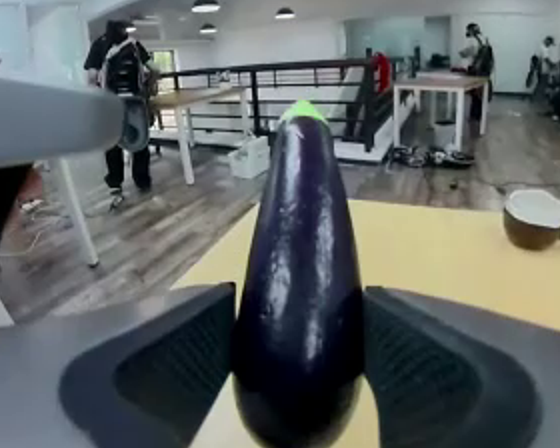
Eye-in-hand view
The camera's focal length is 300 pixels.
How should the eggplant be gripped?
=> Grip it gently but firmly so the smooth skin doesn't slip or bruise.
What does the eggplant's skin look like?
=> Smooth and glossy
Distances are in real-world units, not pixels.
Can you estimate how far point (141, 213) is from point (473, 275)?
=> 8.1 feet
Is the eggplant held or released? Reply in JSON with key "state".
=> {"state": "held"}
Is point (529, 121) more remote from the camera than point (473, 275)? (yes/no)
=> Yes
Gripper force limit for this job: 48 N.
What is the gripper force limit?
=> 48 N
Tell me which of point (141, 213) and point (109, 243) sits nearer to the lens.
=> Point (109, 243)
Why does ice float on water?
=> Ice is less dense than liquid water because its molecules spread out as it freezes.
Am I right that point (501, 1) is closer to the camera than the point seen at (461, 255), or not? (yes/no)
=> No
